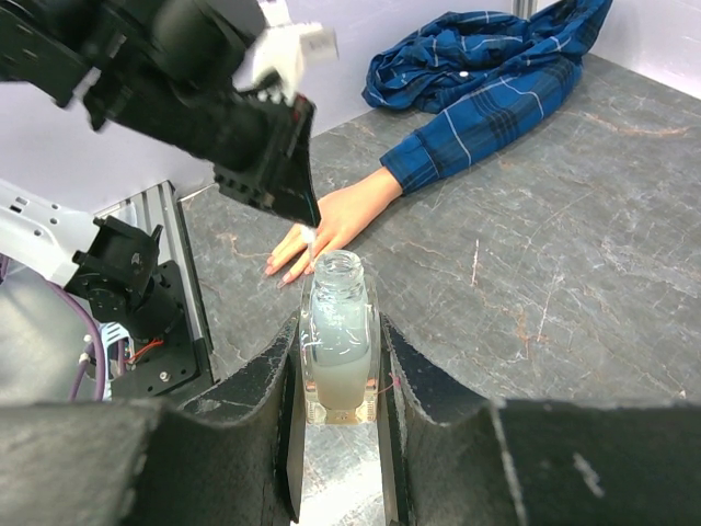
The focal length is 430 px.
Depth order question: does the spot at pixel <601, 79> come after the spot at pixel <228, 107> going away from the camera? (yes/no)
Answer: Yes.
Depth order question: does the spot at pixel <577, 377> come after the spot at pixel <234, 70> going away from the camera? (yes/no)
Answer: Yes.
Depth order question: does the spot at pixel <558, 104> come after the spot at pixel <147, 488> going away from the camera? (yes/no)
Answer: Yes.
